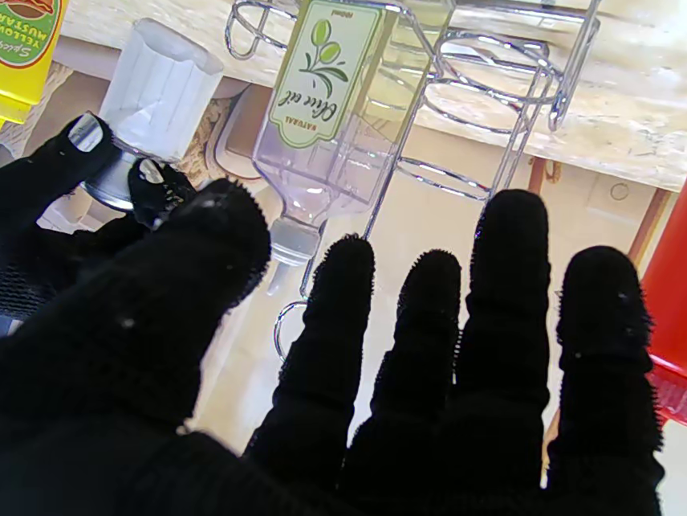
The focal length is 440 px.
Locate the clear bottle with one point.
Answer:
(331,96)

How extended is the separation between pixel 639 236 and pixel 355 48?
0.314m

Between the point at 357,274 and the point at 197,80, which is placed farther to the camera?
the point at 197,80

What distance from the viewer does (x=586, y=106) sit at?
0.796ft

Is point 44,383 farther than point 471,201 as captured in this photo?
No

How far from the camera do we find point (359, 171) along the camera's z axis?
0.583 ft

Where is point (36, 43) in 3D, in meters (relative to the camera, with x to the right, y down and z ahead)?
(-0.231, -0.162, 0.346)

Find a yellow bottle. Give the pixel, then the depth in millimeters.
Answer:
(18, 32), 337 millimeters

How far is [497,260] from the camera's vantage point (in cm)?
10.7

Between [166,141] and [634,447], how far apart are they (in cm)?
22.9

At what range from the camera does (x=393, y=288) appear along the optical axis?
1.446 feet

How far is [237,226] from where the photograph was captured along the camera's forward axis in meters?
0.079

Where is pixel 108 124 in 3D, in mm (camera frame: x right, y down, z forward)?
(-112, -64, 218)

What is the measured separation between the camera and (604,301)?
0.096m

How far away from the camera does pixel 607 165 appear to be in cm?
32.6

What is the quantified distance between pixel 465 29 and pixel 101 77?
26.17 inches

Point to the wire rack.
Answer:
[499,72]

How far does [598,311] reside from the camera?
0.317ft

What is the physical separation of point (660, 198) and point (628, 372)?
0.329m

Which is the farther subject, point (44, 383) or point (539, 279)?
point (539, 279)
